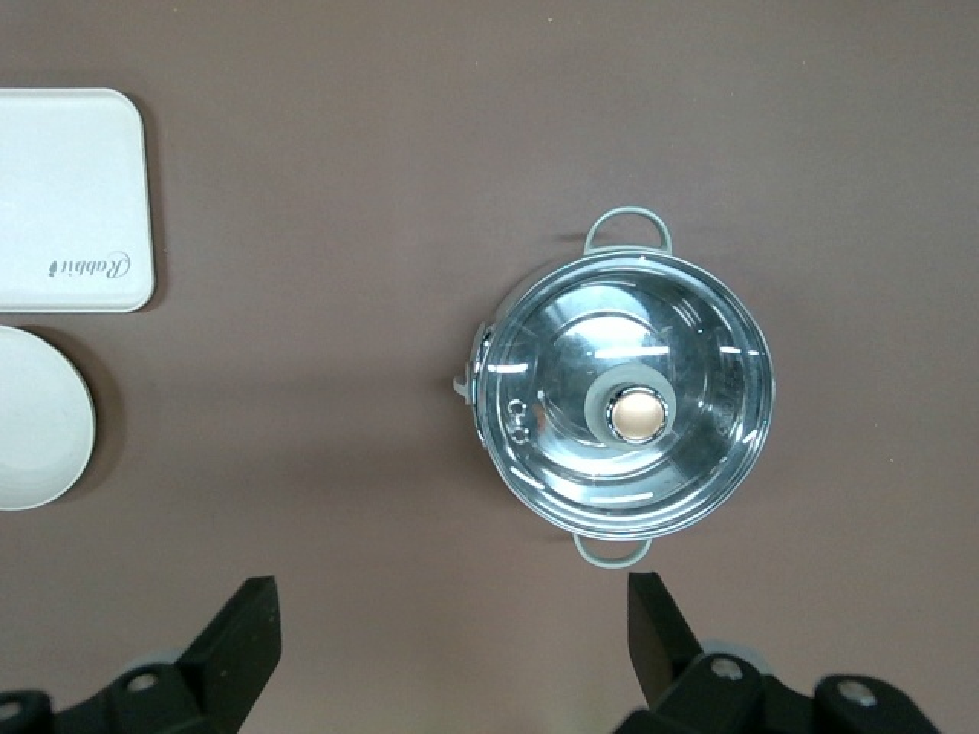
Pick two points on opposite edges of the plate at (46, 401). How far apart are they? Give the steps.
Actual size: about 17.1 cm
Edges: (47, 344), (47, 502)
Apparent size = 502 - 344 = 158 px
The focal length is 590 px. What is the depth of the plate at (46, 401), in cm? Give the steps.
Distance = focal length * actual size / apparent size = 590 * 17.1 / 158 = 63.9 cm
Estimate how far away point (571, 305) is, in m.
0.550
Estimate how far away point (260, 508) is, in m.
0.643
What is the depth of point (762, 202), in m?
0.583
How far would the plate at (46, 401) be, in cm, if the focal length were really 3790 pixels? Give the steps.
Distance = focal length * actual size / apparent size = 3790 * 17.1 / 158 = 410.2 cm
